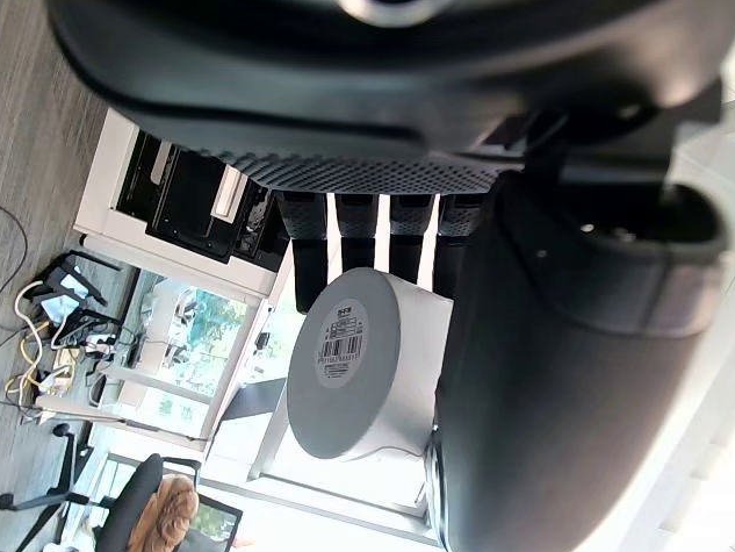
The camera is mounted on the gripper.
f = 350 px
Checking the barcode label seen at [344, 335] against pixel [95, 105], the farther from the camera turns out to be pixel [95, 105].
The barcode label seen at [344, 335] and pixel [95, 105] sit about 1505 millimetres from each other.
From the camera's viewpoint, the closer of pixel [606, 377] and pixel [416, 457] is pixel [606, 377].
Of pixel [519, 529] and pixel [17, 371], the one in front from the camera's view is pixel [519, 529].
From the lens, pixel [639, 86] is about 43 millimetres away.
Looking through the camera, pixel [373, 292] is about 110 millimetres away.
